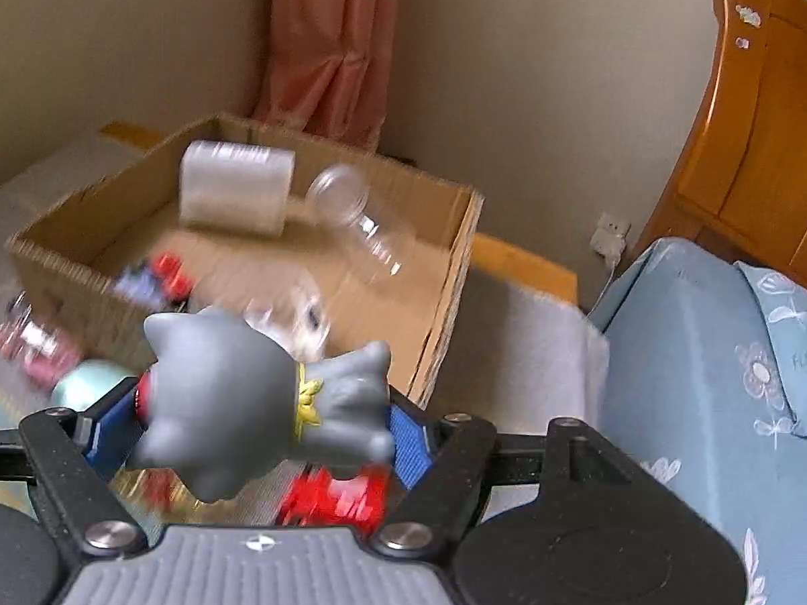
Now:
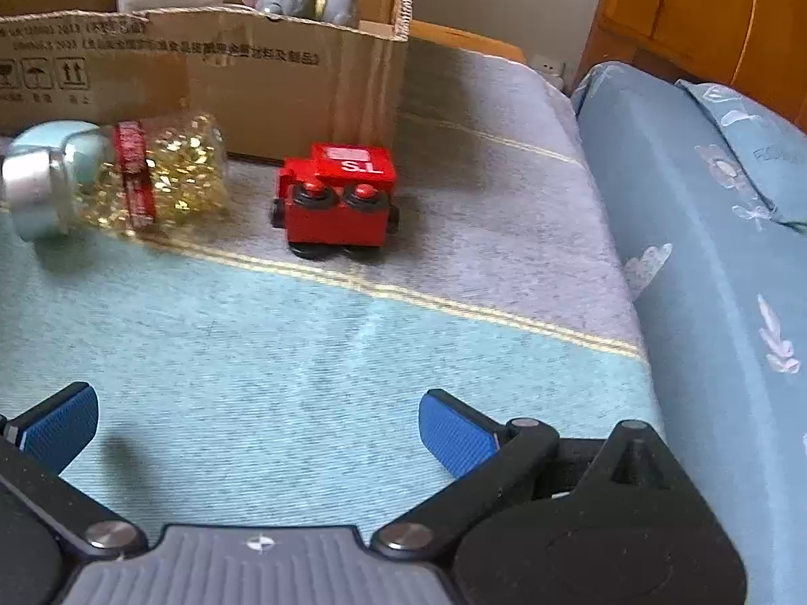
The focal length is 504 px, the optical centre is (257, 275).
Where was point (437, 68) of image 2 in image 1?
[482, 314]
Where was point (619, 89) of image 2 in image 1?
[675, 274]
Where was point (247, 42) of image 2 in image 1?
hidden
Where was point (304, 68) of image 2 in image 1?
hidden
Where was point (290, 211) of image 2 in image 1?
hidden
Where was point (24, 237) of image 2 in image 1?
hidden
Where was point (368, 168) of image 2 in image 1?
[361, 505]
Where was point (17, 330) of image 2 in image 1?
hidden
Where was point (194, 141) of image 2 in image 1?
hidden
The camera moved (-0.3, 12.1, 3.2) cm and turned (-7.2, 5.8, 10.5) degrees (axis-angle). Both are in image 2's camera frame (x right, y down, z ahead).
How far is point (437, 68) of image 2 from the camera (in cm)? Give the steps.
In image 1: (482, 314)
Lens distortion: too large to triangulate
Estimated depth ≈ 36.1 cm
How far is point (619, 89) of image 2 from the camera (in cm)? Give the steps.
In image 1: (675, 274)
Lens distortion: too large to triangulate
Estimated depth ≈ 68.9 cm
